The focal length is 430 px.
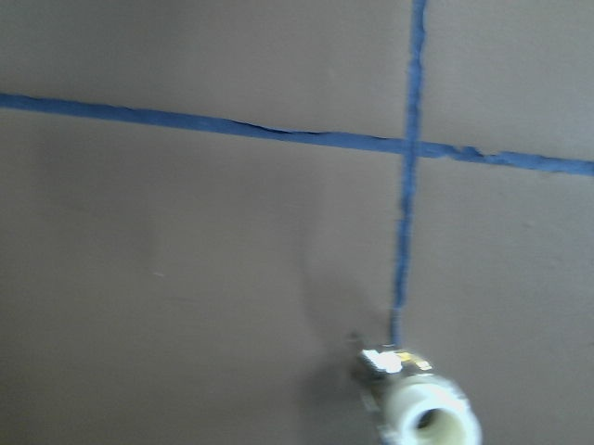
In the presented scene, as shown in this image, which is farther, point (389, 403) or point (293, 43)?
point (293, 43)

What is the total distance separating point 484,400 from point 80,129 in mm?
318

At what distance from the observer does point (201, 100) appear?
286mm

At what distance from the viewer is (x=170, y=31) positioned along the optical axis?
11.32 inches

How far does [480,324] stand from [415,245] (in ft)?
0.218

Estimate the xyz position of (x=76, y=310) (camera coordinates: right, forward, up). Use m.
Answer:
(-0.143, 0.280, -0.055)

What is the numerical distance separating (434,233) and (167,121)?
190mm

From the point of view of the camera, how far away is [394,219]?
28.2 cm

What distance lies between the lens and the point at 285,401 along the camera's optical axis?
278 mm

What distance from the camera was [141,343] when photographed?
27.9 centimetres

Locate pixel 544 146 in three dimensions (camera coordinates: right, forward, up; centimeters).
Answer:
(16.3, 28.5, 5.2)

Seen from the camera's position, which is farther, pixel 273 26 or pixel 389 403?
pixel 273 26

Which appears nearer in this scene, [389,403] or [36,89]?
[389,403]

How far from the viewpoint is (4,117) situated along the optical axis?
28.4cm

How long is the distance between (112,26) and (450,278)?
279 mm

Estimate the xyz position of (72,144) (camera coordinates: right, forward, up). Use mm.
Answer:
(-148, 284, 53)

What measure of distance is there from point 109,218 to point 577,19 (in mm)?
340

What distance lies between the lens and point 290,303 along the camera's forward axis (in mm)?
280

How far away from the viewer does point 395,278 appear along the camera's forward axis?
28.1 centimetres

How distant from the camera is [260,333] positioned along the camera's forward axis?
279 millimetres

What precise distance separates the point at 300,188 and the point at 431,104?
10.3 centimetres
